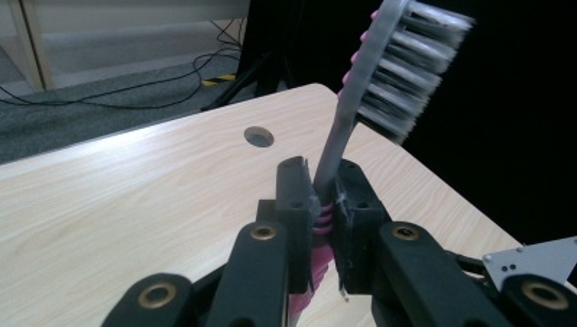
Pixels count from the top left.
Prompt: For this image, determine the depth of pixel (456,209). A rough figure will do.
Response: 53 centimetres

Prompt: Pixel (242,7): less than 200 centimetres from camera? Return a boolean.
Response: true

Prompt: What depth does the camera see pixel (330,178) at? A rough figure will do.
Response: 9 centimetres

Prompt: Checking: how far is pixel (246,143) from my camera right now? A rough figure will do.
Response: 48 centimetres

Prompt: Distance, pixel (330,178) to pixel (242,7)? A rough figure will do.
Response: 182 centimetres

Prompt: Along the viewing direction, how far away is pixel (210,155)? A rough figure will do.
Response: 44 centimetres

